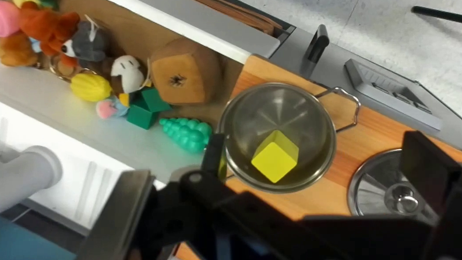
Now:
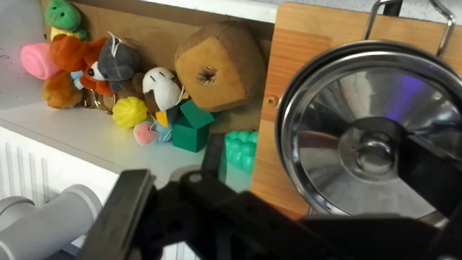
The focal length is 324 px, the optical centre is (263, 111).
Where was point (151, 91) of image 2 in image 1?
[119, 75]
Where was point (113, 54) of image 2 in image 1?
[90, 40]
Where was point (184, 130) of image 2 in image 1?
[141, 111]
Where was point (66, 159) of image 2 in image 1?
[32, 123]
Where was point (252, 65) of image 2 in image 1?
[213, 77]
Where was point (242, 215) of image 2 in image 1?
on the gripper
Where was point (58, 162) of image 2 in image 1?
[21, 124]
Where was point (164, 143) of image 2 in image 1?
[119, 117]
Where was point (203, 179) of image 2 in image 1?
on the gripper
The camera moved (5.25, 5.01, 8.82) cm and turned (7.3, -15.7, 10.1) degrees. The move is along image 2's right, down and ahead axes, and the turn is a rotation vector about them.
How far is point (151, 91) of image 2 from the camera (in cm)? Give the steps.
Match in image 1: (119, 75)
Lens distortion: small
With the camera's turn undone = (119, 75) rotated by (-7.3, 15.7, -10.1) degrees = (216, 134)
Disparity in x = 216 - 151 = 65 px
Pixels from centre = 216 - 263 = -47 px
Depth = (focal length × move right - pixels from centre × move ahead) / disparity = (324 × 5.25 - (-47) × 8.82) / 65 = (1701 - (-414.54)) / 65 = 2115.54 / 65 = 32.5 cm
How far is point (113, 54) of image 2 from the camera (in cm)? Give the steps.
Match in image 1: (90, 40)
Lens distortion: small
With the camera's turn undone = (90, 40) rotated by (-7.3, 15.7, -10.1) degrees = (188, 108)
Disparity in x = 188 - 113 = 75 px
Pixels from centre = 188 - 263 = -75 px
Depth = (focal length × move right - pixels from centre × move ahead) / disparity = (324 × 5.25 - (-75) × 8.82) / 75 = (1701 - (-661.5)) / 75 = 2362.5 / 75 = 31.5 cm
